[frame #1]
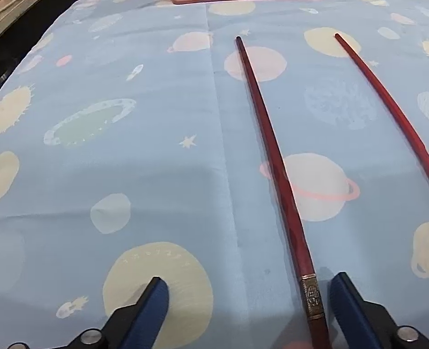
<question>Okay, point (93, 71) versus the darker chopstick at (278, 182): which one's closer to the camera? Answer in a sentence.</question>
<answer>In this photo, of point (93, 71) and the darker chopstick at (278, 182), the one closer to the camera is the darker chopstick at (278, 182).</answer>
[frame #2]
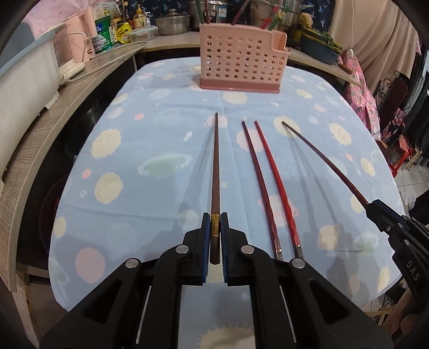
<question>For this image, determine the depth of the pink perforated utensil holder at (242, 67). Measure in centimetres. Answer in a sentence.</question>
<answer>The pink perforated utensil holder at (242, 67) sits 27.9cm from the camera.</answer>
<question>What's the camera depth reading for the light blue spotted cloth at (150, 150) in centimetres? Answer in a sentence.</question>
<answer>The light blue spotted cloth at (150, 150) lies at roughly 22.6cm from the camera.</answer>
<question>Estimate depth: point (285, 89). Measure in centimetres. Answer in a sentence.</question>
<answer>Point (285, 89) sits 34.6cm from the camera.</answer>
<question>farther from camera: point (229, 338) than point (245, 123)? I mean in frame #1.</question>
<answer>no</answer>
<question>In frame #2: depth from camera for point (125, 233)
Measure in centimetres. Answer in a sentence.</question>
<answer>Point (125, 233) is at a depth of 16.2cm.</answer>
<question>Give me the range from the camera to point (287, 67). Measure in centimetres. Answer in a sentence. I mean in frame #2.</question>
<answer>The distance between the lens and point (287, 67) is 45.8cm.</answer>
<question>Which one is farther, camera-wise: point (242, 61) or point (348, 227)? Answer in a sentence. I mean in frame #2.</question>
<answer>Given point (242, 61) and point (348, 227), the farther one from the lens is point (242, 61).</answer>
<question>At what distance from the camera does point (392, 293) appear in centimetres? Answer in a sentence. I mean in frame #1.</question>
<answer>The picture puts point (392, 293) at a depth of 10.3cm.</answer>
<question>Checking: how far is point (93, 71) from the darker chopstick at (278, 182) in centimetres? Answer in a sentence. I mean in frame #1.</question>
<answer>A string stretched from point (93, 71) to the darker chopstick at (278, 182) would measure 19.6cm.</answer>
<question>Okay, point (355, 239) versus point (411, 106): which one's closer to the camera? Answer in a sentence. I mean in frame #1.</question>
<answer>Of point (355, 239) and point (411, 106), the one in front from the camera's view is point (355, 239).</answer>
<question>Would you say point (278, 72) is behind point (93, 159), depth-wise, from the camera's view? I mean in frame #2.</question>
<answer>yes</answer>
